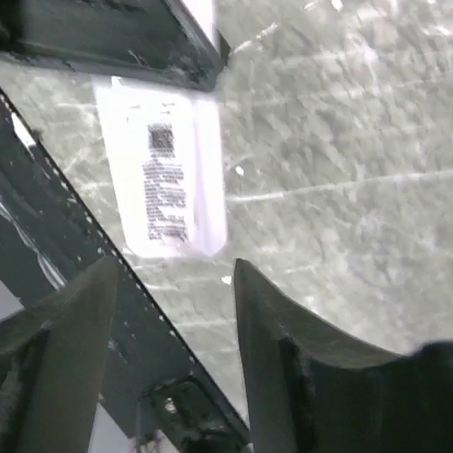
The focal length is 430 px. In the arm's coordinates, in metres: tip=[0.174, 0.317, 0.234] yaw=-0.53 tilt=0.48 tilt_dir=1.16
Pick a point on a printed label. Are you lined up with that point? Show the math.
Printed label: pixel (163, 179)
Where the gripper would land: (182, 223)
Offset right in the image ≈ -0.007 m
Offset up in the image ≈ 0.020 m
Image right, in the arm's axes = (cos(yaw), sin(yaw)) = (cos(-0.53), sin(-0.53)) = (0.863, -0.506)
Image up, in the arm's axes = (-sin(yaw), cos(yaw)) = (0.506, 0.863)
Move = offset right × image right + offset up × image up = -0.007 × (0.863, -0.506) + 0.020 × (0.506, 0.863) = (0.004, 0.021) m
New position = tip + move = (0.174, 0.317) + (0.004, 0.021) = (0.178, 0.338) m
Distance to move = √(0.004² + 0.021²) = 0.021 m
Lined up (within 0.02 m)? 0.021 ≥ 0.02, so no
